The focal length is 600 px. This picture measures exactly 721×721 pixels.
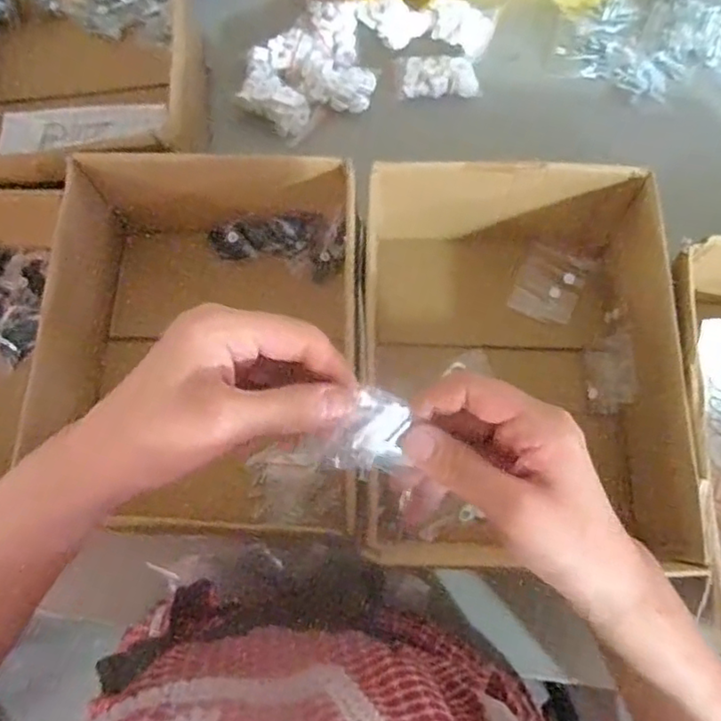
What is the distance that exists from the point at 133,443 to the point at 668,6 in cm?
74.4

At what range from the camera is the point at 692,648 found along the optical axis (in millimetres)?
296

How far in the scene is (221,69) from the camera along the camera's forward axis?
2.369ft

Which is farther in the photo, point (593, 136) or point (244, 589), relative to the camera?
point (593, 136)

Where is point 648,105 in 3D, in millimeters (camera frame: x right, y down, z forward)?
(308, -275, 633)

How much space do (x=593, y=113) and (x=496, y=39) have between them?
0.448 ft

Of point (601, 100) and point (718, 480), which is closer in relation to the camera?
point (718, 480)

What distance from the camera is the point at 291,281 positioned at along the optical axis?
23.93 inches

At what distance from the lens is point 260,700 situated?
306mm

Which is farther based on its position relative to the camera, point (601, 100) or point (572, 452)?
point (601, 100)

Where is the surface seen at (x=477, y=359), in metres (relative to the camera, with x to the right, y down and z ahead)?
(0.109, -0.003, 0.563)

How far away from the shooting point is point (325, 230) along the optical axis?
576mm

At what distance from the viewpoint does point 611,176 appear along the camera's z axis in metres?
0.490

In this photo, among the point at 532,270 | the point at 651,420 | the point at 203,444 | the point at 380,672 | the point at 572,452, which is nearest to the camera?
the point at 203,444

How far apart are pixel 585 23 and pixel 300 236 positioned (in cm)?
41.3

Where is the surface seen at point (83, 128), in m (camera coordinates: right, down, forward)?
(-0.299, -0.252, 0.638)

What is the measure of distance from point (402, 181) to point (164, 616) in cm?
39.4

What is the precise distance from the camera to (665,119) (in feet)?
2.047

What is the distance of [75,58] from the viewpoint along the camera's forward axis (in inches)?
26.14

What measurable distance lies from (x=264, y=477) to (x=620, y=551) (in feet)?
1.079

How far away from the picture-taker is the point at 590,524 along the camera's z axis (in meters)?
0.283

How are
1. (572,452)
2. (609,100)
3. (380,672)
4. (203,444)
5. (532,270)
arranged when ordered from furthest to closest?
(609,100) → (532,270) → (380,672) → (572,452) → (203,444)

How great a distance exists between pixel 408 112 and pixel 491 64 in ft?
0.344
